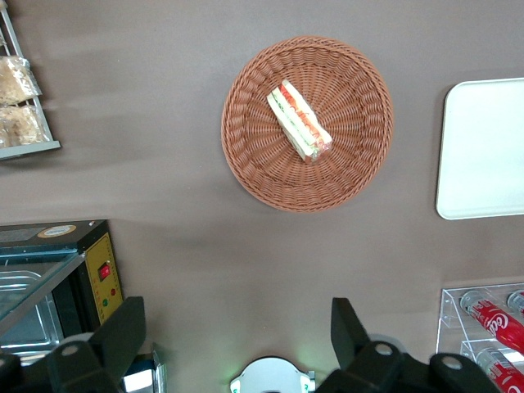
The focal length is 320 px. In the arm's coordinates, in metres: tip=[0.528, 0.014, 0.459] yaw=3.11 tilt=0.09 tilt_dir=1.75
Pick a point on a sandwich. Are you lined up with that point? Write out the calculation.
Sandwich: pixel (300, 121)
Going straight down, the gripper lands at: (251, 169)
Gap right in the picture ≈ 0.077 m
Gap up in the picture ≈ 0.085 m
Picture right, in the arm's axes = (cos(yaw), sin(yaw)) = (cos(3.11), sin(3.11)) = (-1.000, 0.032)
Picture up, in the arm's axes = (-sin(yaw), cos(yaw)) = (-0.032, -1.000)
Move = gap right × picture right + gap up × picture up = 0.077 × (-1.000, 0.032) + 0.085 × (-0.032, -1.000) = (-0.080, -0.083) m
Goal = tip + move = (0.528, 0.014) + (-0.080, -0.083) = (0.448, -0.069) m
Distance to move = √((-0.080)² + (-0.083)²) = 0.115 m
Lined up (within 0.02 m)? 0.115 ≥ 0.02, so no
